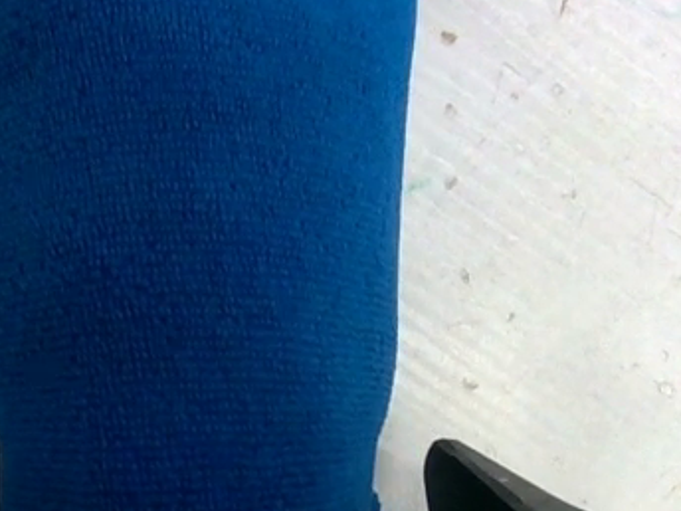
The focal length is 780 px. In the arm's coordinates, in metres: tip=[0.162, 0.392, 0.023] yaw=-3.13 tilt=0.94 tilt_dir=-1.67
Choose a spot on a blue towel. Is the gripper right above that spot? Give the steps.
Blue towel: pixel (155, 68)
Spot straight below the gripper: (222, 460)
Error right in the image ~ -0.017 m
Error up in the image ~ 0.050 m
Image right, in the arm's axes = (cos(yaw), sin(yaw)) = (cos(-3.13), sin(-3.13)) = (-1.000, -0.012)
Image up, in the arm's axes = (-sin(yaw), cos(yaw)) = (0.012, -1.000)
Move = error right * image right + error up * image up = -0.017 * (-1.000, -0.012) + 0.050 * (0.012, -1.000) = (0.018, -0.050) m
Goal = tip + move = (0.162, 0.392) + (0.018, -0.050) = (0.180, 0.342) m
Length of the move = sqrt(0.018**2 + (-0.050)**2) = 0.053 m
Lined up (within 0.02 m)? 0.053 >= 0.02, so no
